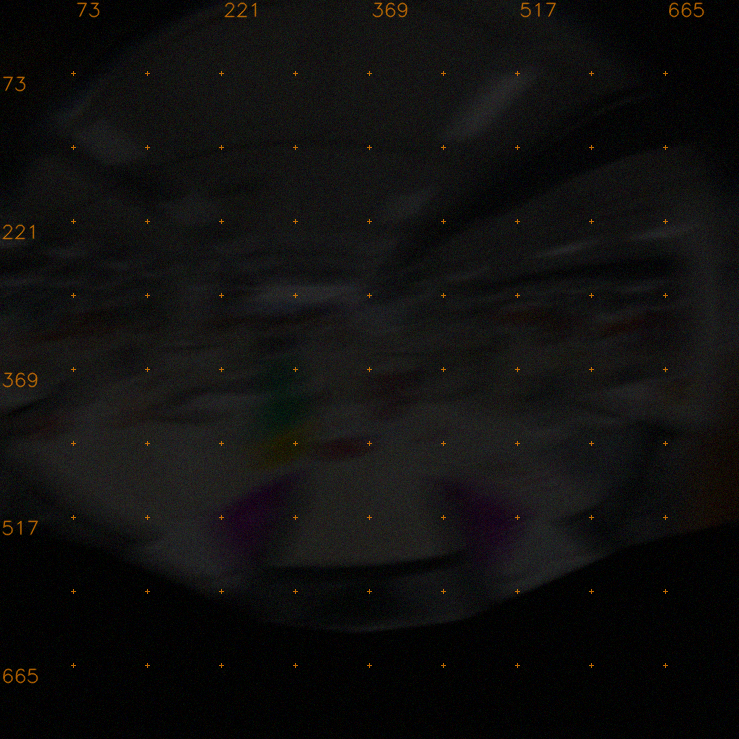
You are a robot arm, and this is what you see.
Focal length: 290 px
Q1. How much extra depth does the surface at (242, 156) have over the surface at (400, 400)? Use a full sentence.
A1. The surface at (242, 156) is more remote from the camera than the surface at (400, 400) by 2.56 meters.

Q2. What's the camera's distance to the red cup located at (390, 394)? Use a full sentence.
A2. The distance between the camera and the red cup located at (390, 394) comes out to 0.68 meters.

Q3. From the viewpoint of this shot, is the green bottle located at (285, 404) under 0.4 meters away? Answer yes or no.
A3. Yes.

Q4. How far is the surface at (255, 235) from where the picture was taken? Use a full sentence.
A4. The distance between the camera and the surface at (255, 235) comes out to 6.44 meters.

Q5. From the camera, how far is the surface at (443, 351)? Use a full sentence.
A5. From the lens, the surface at (443, 351) is about 2.19 meters away.

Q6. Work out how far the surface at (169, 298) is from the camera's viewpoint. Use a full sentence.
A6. The image puts the surface at (169, 298) at a depth of 6.07 meters.

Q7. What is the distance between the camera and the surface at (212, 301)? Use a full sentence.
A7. The surface at (212, 301) sits 7.07 meters from the camera.

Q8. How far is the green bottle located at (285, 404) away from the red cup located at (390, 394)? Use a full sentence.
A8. The straight-line distance between the green bottle located at (285, 404) and the red cup located at (390, 394) is 0.42 meters.

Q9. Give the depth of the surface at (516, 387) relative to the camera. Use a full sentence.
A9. Measured from the camera, the surface at (516, 387) is 1.65 meters away.

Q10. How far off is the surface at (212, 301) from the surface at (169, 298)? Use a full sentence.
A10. The segment joining the surface at (169, 298) and the surface at (212, 301) has a length of 1.33 meters.

